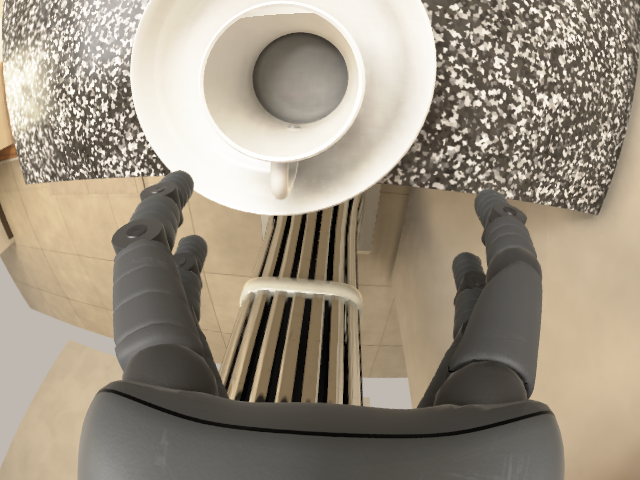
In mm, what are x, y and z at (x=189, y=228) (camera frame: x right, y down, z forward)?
(-683, -60, 1408)

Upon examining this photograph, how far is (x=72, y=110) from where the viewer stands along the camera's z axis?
22.1 cm

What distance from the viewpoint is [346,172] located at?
0.220 m

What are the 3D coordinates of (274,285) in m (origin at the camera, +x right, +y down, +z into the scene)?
(-0.090, 0.090, 0.561)

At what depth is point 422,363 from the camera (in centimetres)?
88.4

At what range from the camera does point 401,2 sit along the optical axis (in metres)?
0.140

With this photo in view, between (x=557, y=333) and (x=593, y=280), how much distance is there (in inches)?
4.08

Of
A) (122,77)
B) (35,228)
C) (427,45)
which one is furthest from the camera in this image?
(35,228)

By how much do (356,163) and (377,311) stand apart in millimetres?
1550

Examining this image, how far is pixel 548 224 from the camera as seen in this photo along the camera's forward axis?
36.2cm

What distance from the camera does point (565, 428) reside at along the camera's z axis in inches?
9.34

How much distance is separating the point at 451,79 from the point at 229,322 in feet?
6.170

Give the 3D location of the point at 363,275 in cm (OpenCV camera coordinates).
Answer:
(23.0, 18.8, 150.9)

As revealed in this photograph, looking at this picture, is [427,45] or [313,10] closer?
[313,10]

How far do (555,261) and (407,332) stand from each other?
84.2cm

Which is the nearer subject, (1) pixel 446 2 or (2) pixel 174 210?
(2) pixel 174 210

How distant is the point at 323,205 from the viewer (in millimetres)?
215

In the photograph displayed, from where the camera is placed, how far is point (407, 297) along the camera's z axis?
116.6 cm

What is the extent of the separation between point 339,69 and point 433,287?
820 mm

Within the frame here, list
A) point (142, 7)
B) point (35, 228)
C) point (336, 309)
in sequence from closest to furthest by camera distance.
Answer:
1. point (142, 7)
2. point (336, 309)
3. point (35, 228)

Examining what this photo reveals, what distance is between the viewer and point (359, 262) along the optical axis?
146.3 centimetres

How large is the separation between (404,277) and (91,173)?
3.935 ft
